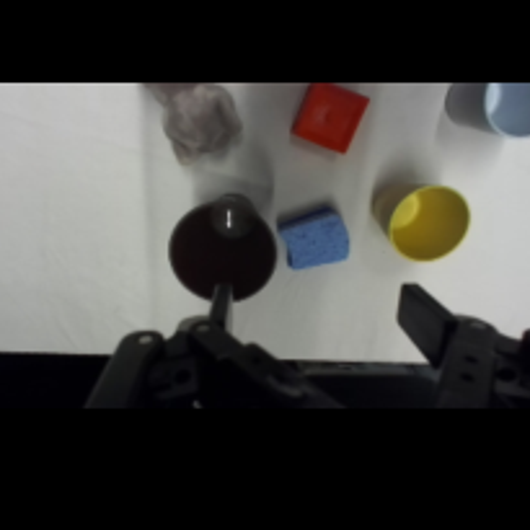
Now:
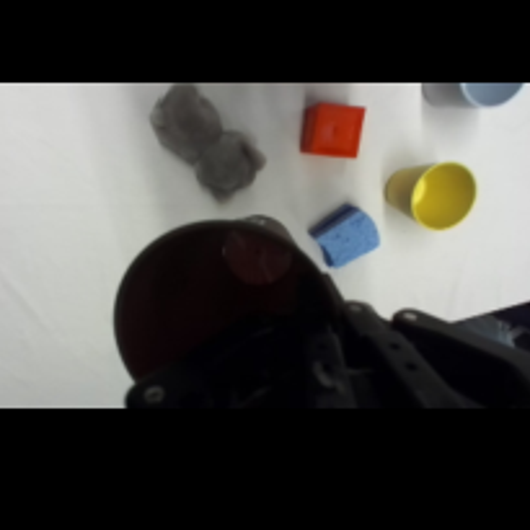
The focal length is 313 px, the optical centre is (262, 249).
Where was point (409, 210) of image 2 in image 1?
[387, 229]
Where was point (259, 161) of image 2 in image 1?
[234, 127]
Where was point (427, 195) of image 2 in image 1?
[418, 219]
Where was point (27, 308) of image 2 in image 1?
out of view
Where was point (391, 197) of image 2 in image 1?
[377, 211]
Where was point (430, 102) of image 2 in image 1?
[450, 116]
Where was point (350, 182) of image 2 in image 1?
[336, 182]
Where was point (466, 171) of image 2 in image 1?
[463, 203]
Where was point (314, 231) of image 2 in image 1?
[281, 223]
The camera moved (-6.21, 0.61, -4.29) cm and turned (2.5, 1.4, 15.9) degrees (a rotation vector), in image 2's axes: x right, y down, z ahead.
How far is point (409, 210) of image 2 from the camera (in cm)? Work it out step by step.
Match in image 1: (387, 229)
Lens distortion: small
Without the rotation = (387, 229) rotated by (-2.5, -1.4, -15.9) degrees = (370, 211)
Disparity in x = 370 − 409 = -39 px
Pixels from centre = 370 − 262 = 108 px
Depth = (focal length × move right − pixels from centre × move ahead) ÷ disparity = (313 × (-6.21) − 108 × (-4.29)) ÷ (-39) = (-1943.73 − (-463.32)) ÷ (-39) = -1480.41 ÷ (-39) = 38.0 cm
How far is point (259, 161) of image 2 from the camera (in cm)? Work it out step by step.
Match in image 1: (234, 127)
Lens distortion: small
Without the rotation = (234, 127) rotated by (-2.5, -1.4, -15.9) degrees = (197, 155)
Disparity in x = 197 − 259 = -62 px
Pixels from centre = 197 − 262 = -65 px
Depth = (focal length × move right − pixels from centre × move ahead) ÷ disparity = (313 × (-6.21) − (-65) × (-4.29)) ÷ (-62) = (-1943.73 − 278.85) ÷ (-62) = -2222.58 ÷ (-62) = 35.8 cm
